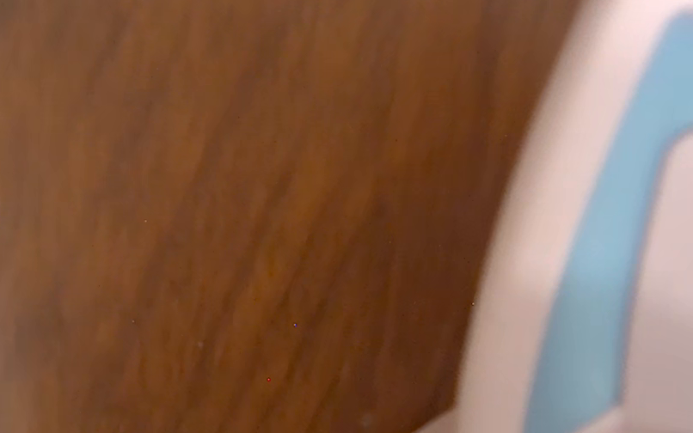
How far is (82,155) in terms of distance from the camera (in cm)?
6.8

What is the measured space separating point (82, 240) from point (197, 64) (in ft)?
0.084

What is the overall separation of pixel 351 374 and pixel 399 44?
40 millimetres

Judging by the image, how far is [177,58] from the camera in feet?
0.221

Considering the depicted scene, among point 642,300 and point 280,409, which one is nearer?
point 642,300

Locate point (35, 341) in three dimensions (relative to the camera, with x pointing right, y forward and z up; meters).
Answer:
(-0.043, 0.073, -0.016)

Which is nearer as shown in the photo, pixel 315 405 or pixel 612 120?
pixel 612 120

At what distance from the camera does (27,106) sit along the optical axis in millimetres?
66

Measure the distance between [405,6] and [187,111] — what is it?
0.027m

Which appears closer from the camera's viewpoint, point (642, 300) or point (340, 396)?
point (642, 300)

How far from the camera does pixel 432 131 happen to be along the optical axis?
0.073 meters

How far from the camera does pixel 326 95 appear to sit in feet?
0.232

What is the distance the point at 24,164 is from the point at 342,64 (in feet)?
0.132

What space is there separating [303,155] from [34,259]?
3.7 centimetres

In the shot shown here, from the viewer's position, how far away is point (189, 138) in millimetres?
70

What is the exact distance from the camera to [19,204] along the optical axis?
69mm

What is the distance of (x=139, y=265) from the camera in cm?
7.3

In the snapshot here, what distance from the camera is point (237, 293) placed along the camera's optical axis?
75mm

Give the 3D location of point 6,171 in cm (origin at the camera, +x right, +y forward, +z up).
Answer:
(-4.3, 6.8, 0.5)

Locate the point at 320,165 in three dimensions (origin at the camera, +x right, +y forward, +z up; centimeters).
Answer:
(-0.4, 7.3, 0.5)

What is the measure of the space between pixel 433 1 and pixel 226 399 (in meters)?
0.054
